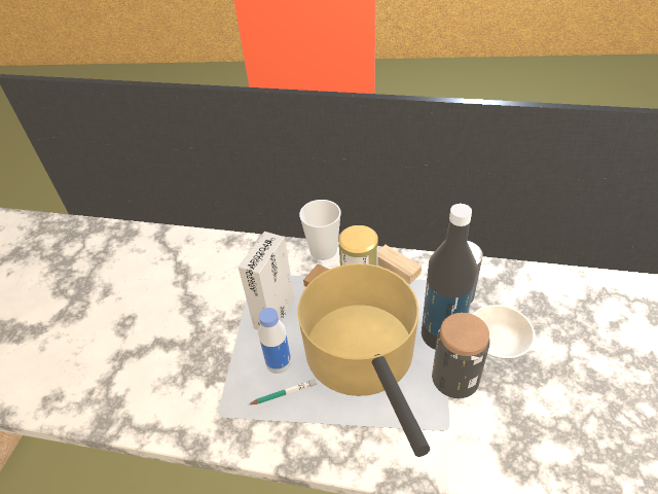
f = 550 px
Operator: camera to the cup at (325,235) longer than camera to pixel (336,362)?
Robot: Yes
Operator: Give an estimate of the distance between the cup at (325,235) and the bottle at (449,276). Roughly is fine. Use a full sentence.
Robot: The Euclidean distance from the cup at (325,235) to the bottle at (449,276) measures 32 cm.
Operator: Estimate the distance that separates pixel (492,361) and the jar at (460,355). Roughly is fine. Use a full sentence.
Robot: The direct distance between pixel (492,361) and the jar at (460,355) works out to 16 cm.
